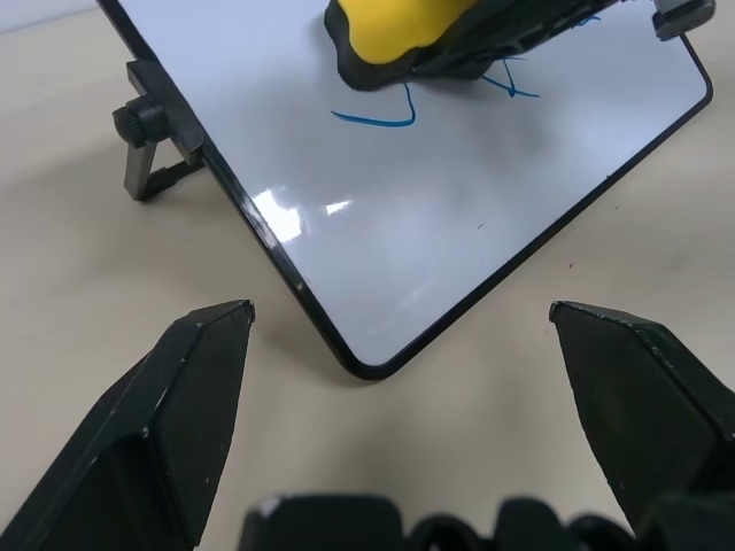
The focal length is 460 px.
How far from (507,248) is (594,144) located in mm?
78

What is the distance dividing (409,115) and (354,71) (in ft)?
0.087

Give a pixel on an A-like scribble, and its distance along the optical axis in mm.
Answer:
[511,86], 195 mm

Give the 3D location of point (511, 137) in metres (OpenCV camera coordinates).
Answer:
(0.061, -0.059, 0.191)

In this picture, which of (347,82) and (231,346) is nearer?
(231,346)

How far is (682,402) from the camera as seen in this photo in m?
0.064

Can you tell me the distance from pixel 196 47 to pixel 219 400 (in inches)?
4.55

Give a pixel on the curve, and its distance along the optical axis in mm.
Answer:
(384, 123), 166 mm

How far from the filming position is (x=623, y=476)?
0.256 feet

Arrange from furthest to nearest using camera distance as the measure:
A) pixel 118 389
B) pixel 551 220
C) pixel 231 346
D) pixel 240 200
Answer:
pixel 551 220 → pixel 240 200 → pixel 231 346 → pixel 118 389

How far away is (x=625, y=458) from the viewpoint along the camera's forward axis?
77 millimetres

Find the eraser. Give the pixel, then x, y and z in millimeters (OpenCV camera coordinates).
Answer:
[391,35], at (8, -84, 154)

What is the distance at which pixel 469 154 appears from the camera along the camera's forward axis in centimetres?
18.0

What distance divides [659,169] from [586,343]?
0.196 meters

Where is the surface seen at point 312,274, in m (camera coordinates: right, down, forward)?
(-0.017, -0.001, 0.145)

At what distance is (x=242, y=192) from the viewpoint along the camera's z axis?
0.141 meters

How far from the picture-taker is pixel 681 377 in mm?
67

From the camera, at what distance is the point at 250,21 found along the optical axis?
0.490 feet

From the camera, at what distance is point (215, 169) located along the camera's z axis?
0.139 meters

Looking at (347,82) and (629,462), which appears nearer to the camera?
(629,462)
